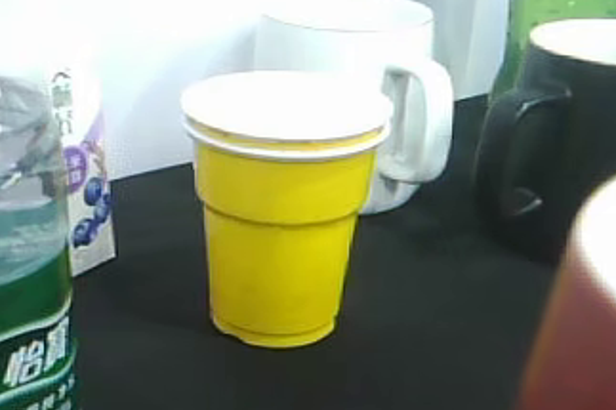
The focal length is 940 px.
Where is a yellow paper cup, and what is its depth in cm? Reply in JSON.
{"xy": [285, 142], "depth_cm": 29.4}
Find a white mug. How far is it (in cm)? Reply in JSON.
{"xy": [370, 37], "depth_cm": 41.5}
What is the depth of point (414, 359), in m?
0.329
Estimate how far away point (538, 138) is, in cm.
37.9
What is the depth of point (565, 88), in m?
0.372
